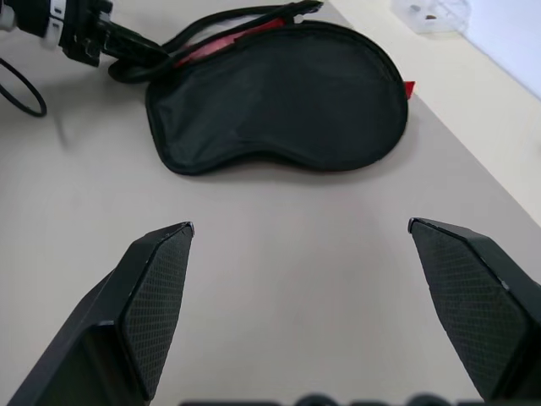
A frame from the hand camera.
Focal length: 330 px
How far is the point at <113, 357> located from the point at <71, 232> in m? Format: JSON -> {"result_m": 0.223}
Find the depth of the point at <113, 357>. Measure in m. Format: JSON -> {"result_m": 0.061}
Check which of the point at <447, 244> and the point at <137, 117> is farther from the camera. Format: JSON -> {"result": "point at <137, 117>"}
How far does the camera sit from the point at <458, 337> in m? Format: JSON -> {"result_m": 0.079}
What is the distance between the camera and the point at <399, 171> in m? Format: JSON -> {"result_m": 0.331}
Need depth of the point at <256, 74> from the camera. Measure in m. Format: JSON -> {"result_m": 0.347}
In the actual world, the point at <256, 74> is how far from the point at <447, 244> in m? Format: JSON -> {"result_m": 0.305}
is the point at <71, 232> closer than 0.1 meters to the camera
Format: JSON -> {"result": false}
